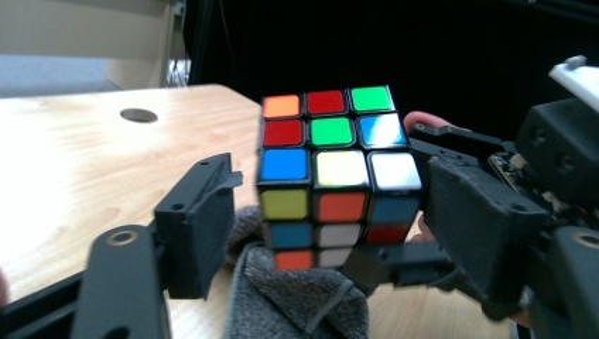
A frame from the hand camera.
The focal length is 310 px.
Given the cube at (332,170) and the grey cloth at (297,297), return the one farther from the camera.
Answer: The grey cloth
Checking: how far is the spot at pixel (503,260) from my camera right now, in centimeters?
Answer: Roughly 6.8 centimeters
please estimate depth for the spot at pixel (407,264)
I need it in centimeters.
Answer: Roughly 12.5 centimeters
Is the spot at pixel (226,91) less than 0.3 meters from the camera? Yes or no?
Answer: No
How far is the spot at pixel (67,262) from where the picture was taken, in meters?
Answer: Roughly 0.220 meters
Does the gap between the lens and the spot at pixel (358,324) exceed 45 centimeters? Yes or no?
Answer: No
